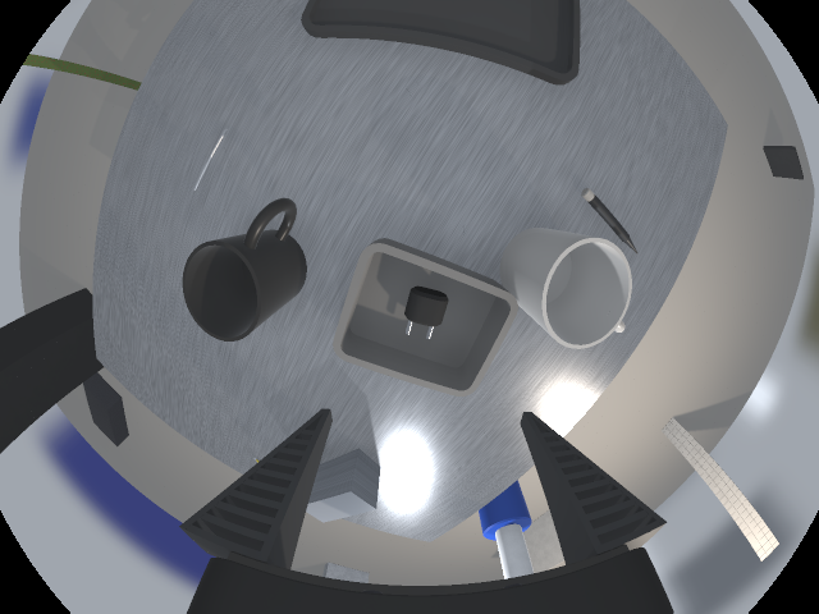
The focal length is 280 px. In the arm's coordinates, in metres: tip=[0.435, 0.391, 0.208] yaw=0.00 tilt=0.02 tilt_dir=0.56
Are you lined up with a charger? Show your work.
Charger: at (425, 308)
Spot straight below the gripper: (419, 320)
Gap right in the image: about 0.003 m
Gap up in the image: about 0.020 m
Image right, in the arm's axes = (cos(yaw), sin(yaw)) = (cos(0.00), sin(0.00)) = (1.000, 0.000)
Image up, in the arm's axes = (-sin(yaw), cos(yaw)) = (0.000, 1.000)
Move = gap right * image right + gap up * image up = 0.003 * (1.000, 0.000) + 0.020 * (0.000, 1.000) = (0.003, 0.020) m
Goal = tip + move = (0.435, 0.391) + (0.003, 0.020) = (0.438, 0.411) m
Distance to move = sqrt(0.003^2 + 0.020^2) = 0.02022 m
Lined up (within 0.02 m)? 0.02022 >= 0.02, so no
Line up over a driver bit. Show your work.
Driver bit: at (210, 159)
Spot straight below the gripper: (419, 320)
Gap right in the image: about -0.212 m
Gap up in the image: about 0.163 m
Image right, in the arm's axes = (cos(yaw), sin(yaw)) = (cos(0.00), sin(0.00)) = (1.000, 0.000)
Image up, in the arm's axes = (-sin(yaw), cos(yaw)) = (0.000, 1.000)
Move = gap right * image right + gap up * image up = -0.212 * (1.000, 0.000) + 0.163 * (0.000, 1.000) = (-0.212, 0.163) m
Goal = tip + move = (0.435, 0.391) + (-0.212, 0.163) = (0.223, 0.554) m
Distance to move = sqrt((-0.212)^2 + 0.163^2) = 0.267 m
Lined up already (within 0.02 m)? 0.267 >= 0.02, so no
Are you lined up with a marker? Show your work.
Marker: at (608, 216)
Spot straight below the gripper: (419, 320)
Gap right in the image: about 0.179 m
Gap up in the image: about 0.113 m
Image right, in the arm's axes = (cos(yaw), sin(yaw)) = (cos(0.00), sin(0.00)) = (1.000, 0.000)
Image up, in the arm's axes = (-sin(yaw), cos(yaw)) = (0.000, 1.000)
Move = gap right * image right + gap up * image up = 0.179 * (1.000, 0.000) + 0.113 * (0.000, 1.000) = (0.179, 0.113) m
Goal = tip + move = (0.435, 0.391) + (0.179, 0.113) = (0.614, 0.504) m
Distance to move = sqrt(0.179^2 + 0.113^2) = 0.212 m
Lined up (within 0.02 m)? 0.212 >= 0.02, so no
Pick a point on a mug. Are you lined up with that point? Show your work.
Mug: at (575, 284)
Spot straight below the gripper: (419, 320)
Gap right in the image: about 0.144 m
Gap up in the image: about 0.044 m
Image right, in the arm's axes = (cos(yaw), sin(yaw)) = (cos(0.00), sin(0.00)) = (1.000, 0.000)
Image up, in the arm's axes = (-sin(yaw), cos(yaw)) = (0.000, 1.000)
Move = gap right * image right + gap up * image up = 0.144 * (1.000, 0.000) + 0.044 * (0.000, 1.000) = (0.144, 0.044) m
Goal = tip + move = (0.435, 0.391) + (0.144, 0.044) = (0.579, 0.435) m
Distance to move = sqrt(0.144^2 + 0.044^2) = 0.151 m
Lined up (within 0.02 m)? 0.151 >= 0.02, so no
